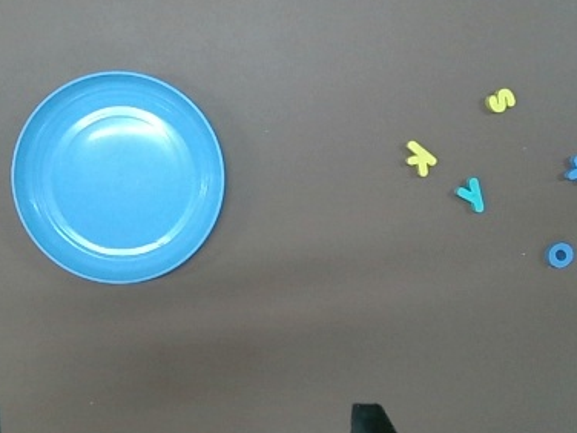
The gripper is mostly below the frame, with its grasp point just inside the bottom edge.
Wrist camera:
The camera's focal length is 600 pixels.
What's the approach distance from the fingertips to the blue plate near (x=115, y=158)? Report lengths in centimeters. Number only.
40.9
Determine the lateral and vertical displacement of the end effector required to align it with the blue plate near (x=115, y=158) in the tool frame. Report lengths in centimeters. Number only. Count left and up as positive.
[8.5, 5.8]
